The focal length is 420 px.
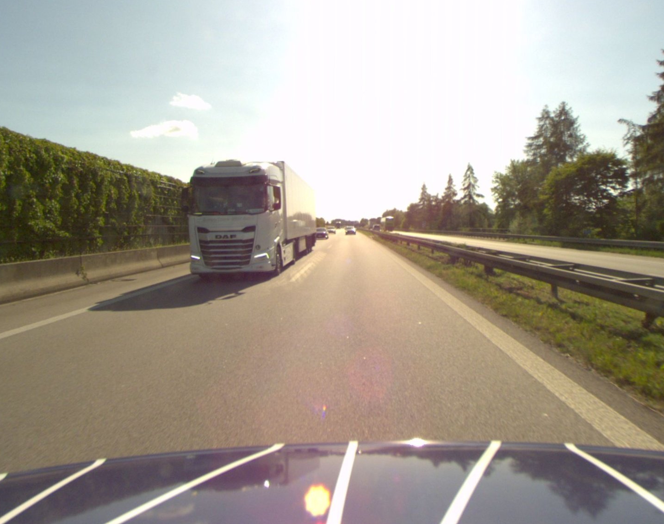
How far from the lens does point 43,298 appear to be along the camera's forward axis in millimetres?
11398

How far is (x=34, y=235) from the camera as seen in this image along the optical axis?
13278 millimetres

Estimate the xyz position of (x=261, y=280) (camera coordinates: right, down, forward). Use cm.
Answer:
(-219, 56, 1363)

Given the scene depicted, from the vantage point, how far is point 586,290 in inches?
280

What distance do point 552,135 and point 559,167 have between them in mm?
3284

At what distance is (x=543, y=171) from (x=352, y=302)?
3704 cm

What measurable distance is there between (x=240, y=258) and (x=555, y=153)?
36206 millimetres

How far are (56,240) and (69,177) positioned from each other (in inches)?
87.1

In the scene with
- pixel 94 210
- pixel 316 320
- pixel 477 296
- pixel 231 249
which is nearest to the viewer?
pixel 316 320

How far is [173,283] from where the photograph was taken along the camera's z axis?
45.1ft

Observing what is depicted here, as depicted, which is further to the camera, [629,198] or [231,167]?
[629,198]

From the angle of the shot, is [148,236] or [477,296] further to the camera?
[148,236]

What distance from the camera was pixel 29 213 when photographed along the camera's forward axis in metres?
13.1

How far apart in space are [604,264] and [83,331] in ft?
73.4

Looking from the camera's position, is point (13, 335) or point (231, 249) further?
point (231, 249)

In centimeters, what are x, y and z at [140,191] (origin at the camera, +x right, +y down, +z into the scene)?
(-879, -332, 1986)

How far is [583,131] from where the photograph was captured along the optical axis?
37.2 metres

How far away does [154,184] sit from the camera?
2107 cm

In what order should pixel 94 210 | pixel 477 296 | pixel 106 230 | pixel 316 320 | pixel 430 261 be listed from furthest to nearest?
pixel 430 261
pixel 106 230
pixel 94 210
pixel 477 296
pixel 316 320

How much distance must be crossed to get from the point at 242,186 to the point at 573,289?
350 inches

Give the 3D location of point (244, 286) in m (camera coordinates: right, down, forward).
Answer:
(-2.46, 0.66, 12.36)

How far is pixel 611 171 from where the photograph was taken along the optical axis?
30.3 meters

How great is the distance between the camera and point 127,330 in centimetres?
750
